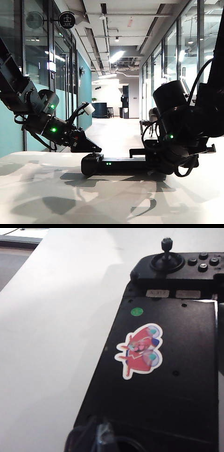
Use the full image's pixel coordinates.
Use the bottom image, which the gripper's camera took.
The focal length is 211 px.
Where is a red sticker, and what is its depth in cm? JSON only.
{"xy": [139, 351], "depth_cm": 15.2}
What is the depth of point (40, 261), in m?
0.278
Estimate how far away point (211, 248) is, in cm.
29.0
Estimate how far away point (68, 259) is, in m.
0.280
